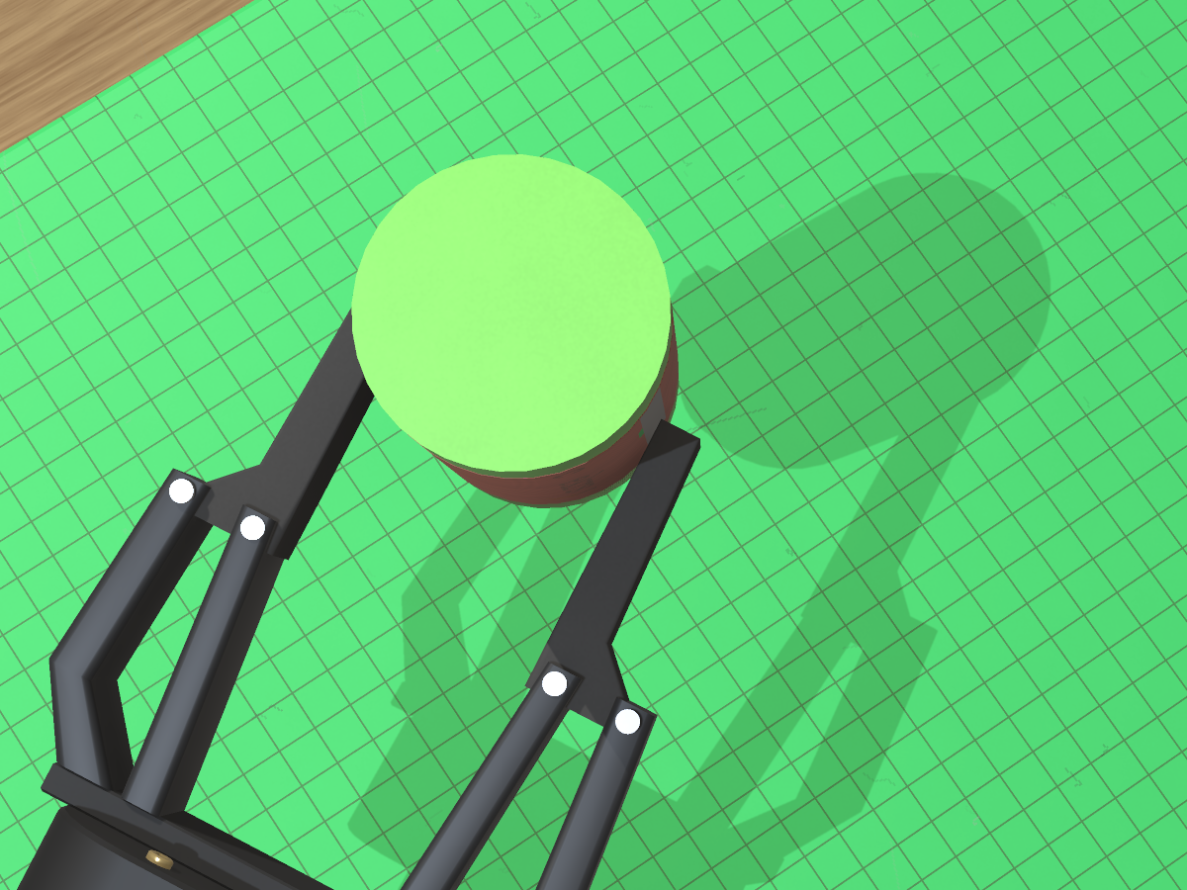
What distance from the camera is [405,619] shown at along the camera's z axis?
0.719 meters

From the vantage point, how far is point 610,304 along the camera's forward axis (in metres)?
0.447

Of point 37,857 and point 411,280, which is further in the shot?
point 37,857

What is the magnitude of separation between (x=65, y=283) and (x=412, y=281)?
310 mm

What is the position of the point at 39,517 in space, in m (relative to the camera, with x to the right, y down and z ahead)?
(-0.147, 0.019, 0.722)

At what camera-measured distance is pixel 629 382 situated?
0.445m

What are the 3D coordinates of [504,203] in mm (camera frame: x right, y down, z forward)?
(-15, -40, 449)

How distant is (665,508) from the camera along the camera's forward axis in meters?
0.503

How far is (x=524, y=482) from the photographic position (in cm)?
46.8

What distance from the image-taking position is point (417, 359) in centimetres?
44.7

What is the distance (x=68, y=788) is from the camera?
1.647 ft

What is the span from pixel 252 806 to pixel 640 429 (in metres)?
0.268

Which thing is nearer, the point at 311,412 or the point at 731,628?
the point at 311,412

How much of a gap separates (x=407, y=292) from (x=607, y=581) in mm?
81

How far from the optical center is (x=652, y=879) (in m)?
0.706

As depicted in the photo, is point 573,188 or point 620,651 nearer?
point 573,188

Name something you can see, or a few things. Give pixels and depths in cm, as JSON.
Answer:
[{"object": "bottle", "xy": [519, 328], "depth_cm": 44.7}]

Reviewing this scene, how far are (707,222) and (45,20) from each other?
3.284ft
